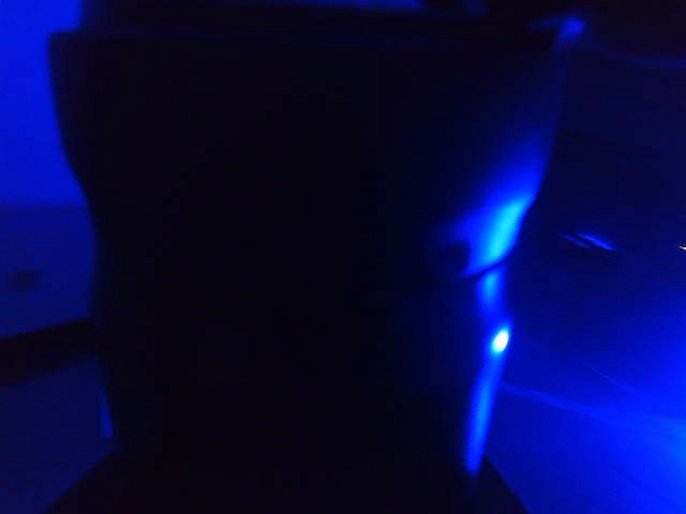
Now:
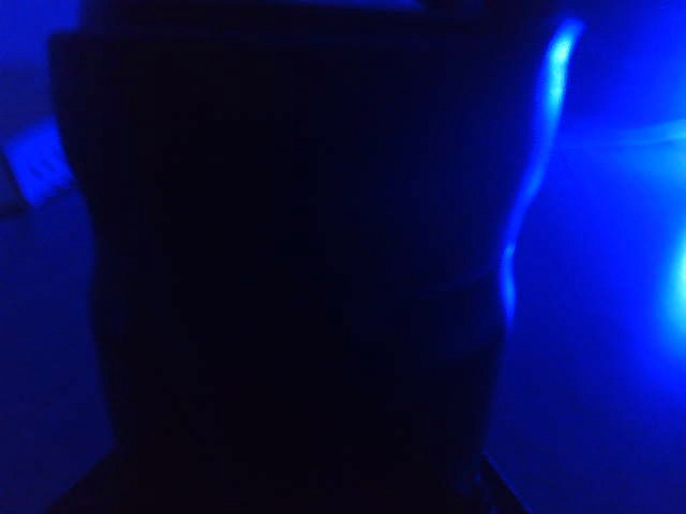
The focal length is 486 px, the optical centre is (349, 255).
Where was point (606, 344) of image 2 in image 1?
out of view
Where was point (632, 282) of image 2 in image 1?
out of view
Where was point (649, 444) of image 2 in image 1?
out of view
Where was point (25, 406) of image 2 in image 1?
out of view
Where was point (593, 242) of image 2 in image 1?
out of view
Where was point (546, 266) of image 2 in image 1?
out of view
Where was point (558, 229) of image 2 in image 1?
out of view
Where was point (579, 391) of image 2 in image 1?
out of view
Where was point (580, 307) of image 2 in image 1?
out of view
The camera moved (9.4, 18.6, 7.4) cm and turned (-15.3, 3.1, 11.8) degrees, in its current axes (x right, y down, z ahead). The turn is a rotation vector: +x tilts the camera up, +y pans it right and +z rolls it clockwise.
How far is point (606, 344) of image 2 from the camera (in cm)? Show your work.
Match in image 1: out of view, so can't triangulate
Depth ~ 44.0 cm
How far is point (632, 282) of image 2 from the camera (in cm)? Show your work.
Match in image 1: out of view, so can't triangulate
Depth ~ 55.7 cm
